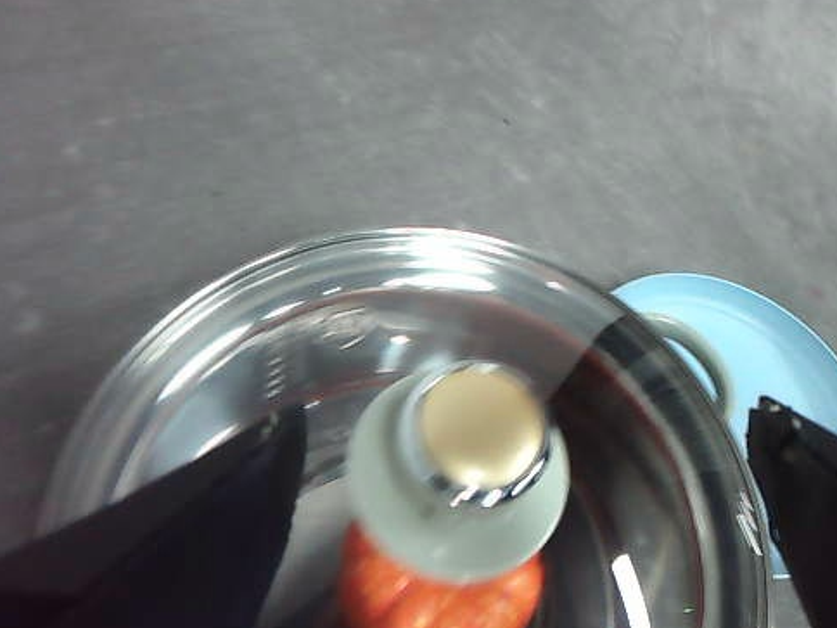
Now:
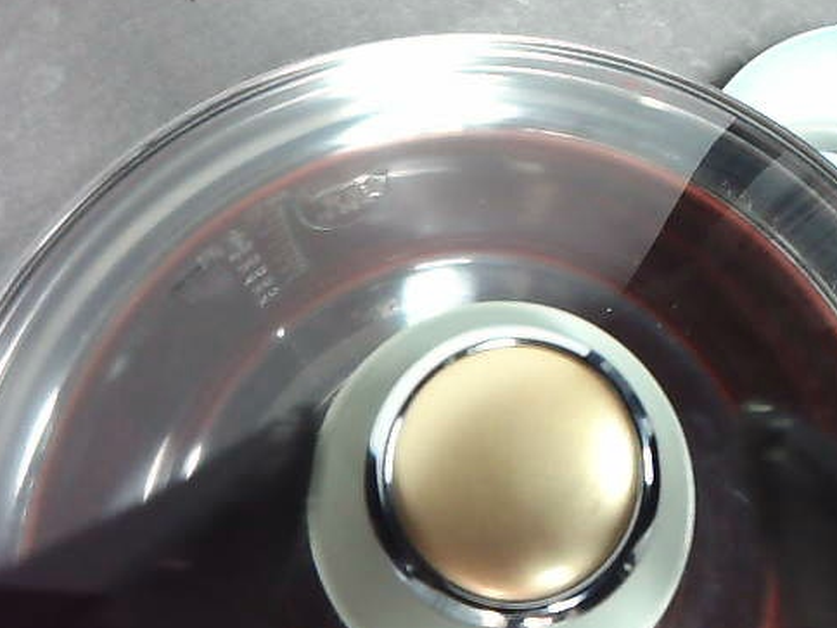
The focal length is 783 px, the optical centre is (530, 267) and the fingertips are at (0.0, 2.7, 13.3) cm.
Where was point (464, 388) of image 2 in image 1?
[458, 386]
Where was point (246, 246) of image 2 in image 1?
[276, 348]
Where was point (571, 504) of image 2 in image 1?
[507, 445]
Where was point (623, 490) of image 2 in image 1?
[533, 446]
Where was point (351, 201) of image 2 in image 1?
[353, 329]
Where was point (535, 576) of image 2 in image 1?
[486, 476]
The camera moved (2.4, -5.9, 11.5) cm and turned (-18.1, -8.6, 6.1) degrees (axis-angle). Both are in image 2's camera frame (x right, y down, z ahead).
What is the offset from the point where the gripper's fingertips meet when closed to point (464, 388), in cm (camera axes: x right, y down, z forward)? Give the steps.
In image 1: (458, 386)
Lens distortion: small
Corrected for the turn = (458, 386) rotated by (18.1, 8.6, -6.1) degrees = (576, 137)
Shift in y = 137 - 388 = -251 px
Pixels from centre = 137 - 267 = -130 px
Depth = (focal length * move down - pixels from centre * move ahead) / shift = (783 * (-5.9) - (-130) * 11.5) / (-251) = (-4619.7 - (-1495)) / (-251) = -3124.7 / (-251) = 12.4 cm
Right of the camera = (x - centre x) * depth / focal length = (464 - 530) * 12.4 / 783 = -1.0 cm
Down from the camera = (y - centre y) * depth / focal length = (388 - 267) * 12.4 / 783 = 1.9 cm
From the fingertips = (right, down, depth) - fingertips = (-1.0, 1.9, 12.4) - (0.0, 2.7, 13.3) = (-1.0, -0.8, -0.9) cm
Would the fingertips close on that exact spot? maybe
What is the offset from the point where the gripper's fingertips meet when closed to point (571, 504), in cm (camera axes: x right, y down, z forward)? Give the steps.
In image 1: (507, 445)
Lens distortion: small
Corrected for the turn = (507, 445) rotated by (18.1, 8.6, -6.1) degrees = (631, 190)
Shift in y = 190 - 504 = -314 px
Pixels from centre = 190 - 267 = -77 px
Depth = (focal length * move down - pixels from centre * move ahead) / shift = (783 * (-5.9) - (-77) * 11.5) / (-314) = (-4619.7 - (-885.5)) / (-314) = -3734.2 / (-314) = 11.9 cm
Right of the camera = (x - centre x) * depth / focal length = (571 - 530) * 11.9 / 783 = 0.6 cm
Down from the camera = (y - centre y) * depth / focal length = (504 - 267) * 11.9 / 783 = 3.6 cm
From the fingertips = (right, down, depth) - fingertips = (0.6, 3.6, 11.9) - (0.0, 2.7, 13.3) = (0.6, 0.9, -1.4) cm
Would the fingertips close on that exact spot? yes
